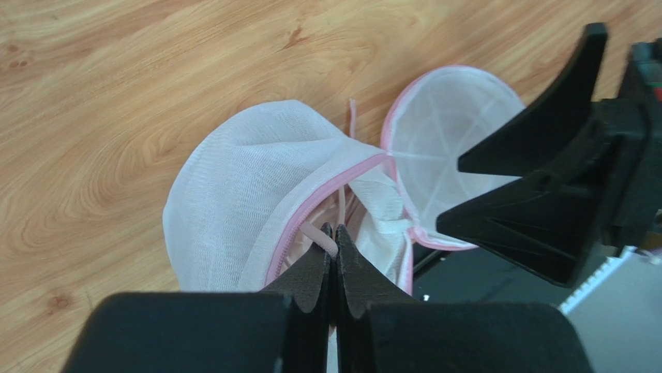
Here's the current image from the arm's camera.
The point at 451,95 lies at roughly 300 mm from the camera.
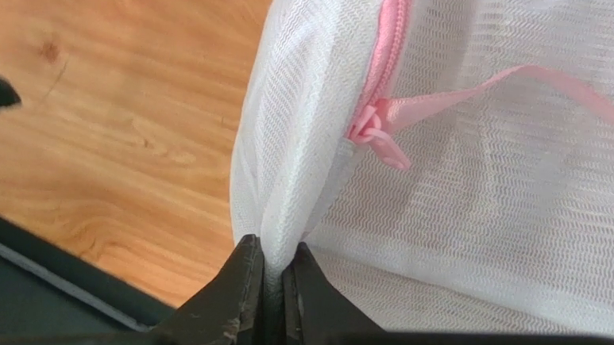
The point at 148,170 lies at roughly 286 mm from the camera.
